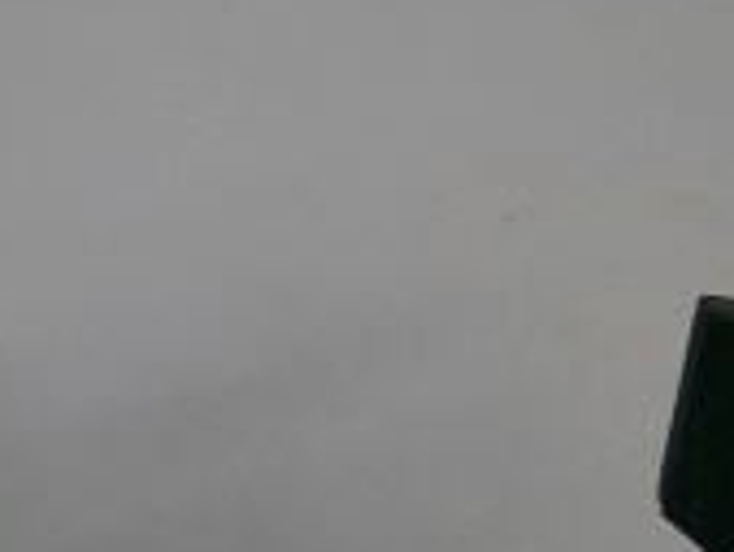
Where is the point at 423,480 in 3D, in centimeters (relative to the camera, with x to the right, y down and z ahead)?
(0.8, 3.3, 15.4)

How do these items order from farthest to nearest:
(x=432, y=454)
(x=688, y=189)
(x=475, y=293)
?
(x=688, y=189) > (x=475, y=293) > (x=432, y=454)

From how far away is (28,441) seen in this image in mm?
137

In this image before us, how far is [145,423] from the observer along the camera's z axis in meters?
0.144

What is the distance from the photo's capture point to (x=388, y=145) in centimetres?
20.0

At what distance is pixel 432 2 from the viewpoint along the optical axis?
237mm

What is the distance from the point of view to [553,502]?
0.159 metres

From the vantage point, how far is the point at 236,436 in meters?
0.148

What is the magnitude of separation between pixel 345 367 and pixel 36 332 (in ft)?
0.172

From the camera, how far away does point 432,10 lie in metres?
0.234

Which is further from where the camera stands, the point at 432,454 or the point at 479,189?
the point at 479,189

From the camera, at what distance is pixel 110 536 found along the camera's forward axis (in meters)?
0.132

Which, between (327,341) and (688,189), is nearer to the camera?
(327,341)

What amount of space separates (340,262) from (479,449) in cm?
4.2

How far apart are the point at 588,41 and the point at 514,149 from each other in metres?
0.049

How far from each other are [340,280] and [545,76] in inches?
3.33

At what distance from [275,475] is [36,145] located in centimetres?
7.9

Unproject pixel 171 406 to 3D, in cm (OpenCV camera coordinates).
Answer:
(-3.1, 2.1, 14.8)

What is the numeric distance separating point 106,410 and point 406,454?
4.9 centimetres

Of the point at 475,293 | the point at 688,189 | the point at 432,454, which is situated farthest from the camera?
the point at 688,189

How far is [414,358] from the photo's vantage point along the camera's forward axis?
0.552ft

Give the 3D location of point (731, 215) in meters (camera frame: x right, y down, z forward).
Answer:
(0.074, -0.012, 0.217)

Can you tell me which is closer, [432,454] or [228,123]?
[432,454]
